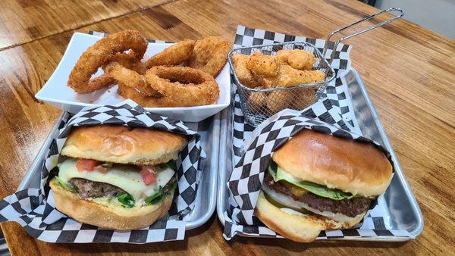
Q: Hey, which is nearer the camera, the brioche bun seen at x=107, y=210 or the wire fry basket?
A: the brioche bun
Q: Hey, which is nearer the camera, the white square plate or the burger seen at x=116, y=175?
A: the burger
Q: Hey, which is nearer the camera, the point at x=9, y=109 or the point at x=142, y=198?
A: the point at x=142, y=198
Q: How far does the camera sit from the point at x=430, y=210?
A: approximately 392 mm
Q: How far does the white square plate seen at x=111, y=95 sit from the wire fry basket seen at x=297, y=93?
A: approximately 195 mm
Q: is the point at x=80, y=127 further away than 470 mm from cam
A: no
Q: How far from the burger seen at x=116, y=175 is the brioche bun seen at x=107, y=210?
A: approximately 29 mm
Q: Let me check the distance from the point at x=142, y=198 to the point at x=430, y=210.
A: approximately 261 mm
